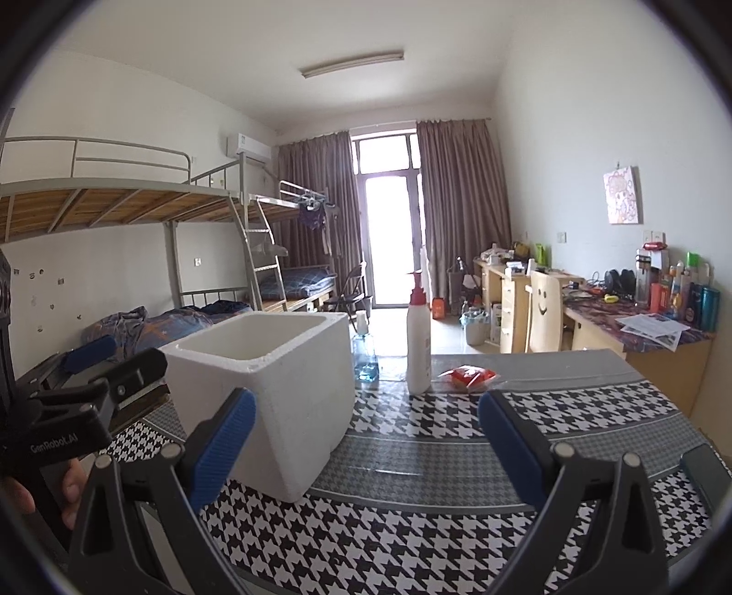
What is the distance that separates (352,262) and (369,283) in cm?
41.9

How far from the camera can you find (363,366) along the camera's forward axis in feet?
1.670

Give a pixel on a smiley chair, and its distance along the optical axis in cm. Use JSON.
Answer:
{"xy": [545, 316], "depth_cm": 106.3}

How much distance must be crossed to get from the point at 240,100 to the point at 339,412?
4052 millimetres

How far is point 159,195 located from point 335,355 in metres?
1.807

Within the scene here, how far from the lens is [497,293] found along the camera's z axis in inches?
97.63

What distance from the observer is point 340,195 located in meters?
3.769

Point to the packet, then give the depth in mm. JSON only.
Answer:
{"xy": [469, 376], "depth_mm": 437}

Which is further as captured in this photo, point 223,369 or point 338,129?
point 338,129

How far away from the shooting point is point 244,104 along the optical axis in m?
2.761

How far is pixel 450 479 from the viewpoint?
255 millimetres

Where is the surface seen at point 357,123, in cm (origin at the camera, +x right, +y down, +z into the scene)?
(-15.0, -278.3, 347.3)

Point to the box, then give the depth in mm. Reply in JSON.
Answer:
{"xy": [275, 380], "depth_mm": 215}

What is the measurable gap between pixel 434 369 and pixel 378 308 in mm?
3670

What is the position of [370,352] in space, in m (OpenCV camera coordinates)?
(0.006, 0.074, 0.506)

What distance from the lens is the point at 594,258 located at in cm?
133.3

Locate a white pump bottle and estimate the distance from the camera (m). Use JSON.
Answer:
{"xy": [419, 348], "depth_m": 0.425}

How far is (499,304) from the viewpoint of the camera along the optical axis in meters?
2.418

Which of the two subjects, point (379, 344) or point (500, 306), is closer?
point (500, 306)

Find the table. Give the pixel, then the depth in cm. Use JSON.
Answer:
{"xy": [458, 527], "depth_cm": 19.2}

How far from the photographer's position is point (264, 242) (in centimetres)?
215.0

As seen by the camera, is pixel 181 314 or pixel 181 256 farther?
pixel 181 256
